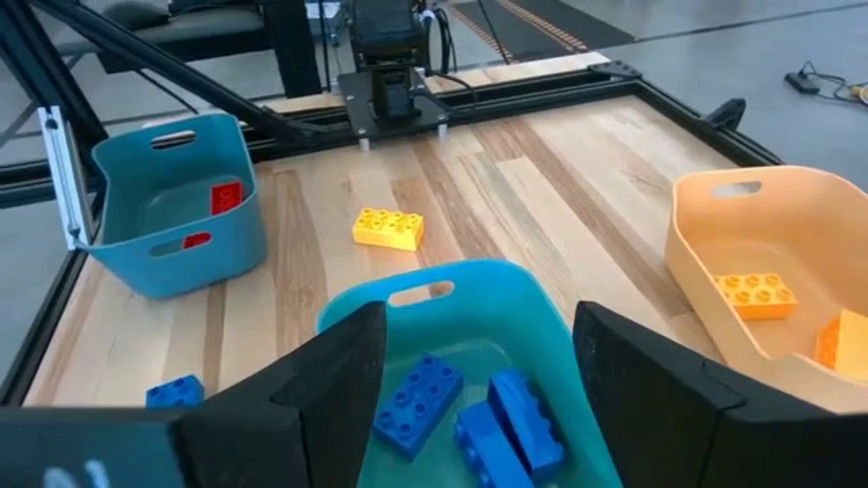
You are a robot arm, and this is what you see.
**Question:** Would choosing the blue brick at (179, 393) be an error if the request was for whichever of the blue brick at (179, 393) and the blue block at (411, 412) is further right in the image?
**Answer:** Yes.

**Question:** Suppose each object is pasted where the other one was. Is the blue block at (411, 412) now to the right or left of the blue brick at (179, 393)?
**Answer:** Left.

